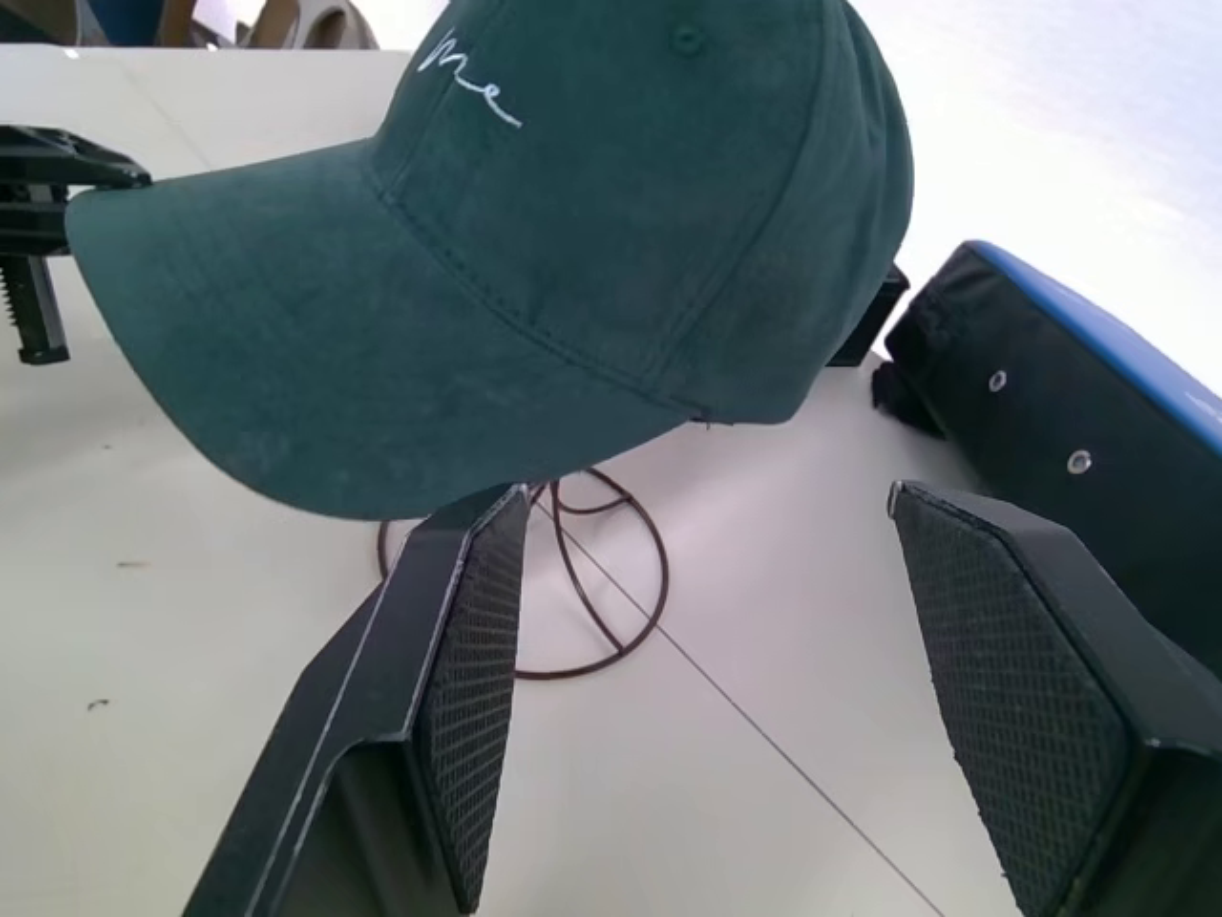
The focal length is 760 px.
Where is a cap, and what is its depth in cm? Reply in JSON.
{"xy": [617, 220], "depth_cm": 20.1}
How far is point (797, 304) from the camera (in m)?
0.222
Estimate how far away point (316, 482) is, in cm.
19.4
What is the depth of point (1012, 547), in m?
0.076
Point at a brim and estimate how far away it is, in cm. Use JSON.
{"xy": [277, 306], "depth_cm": 20.6}
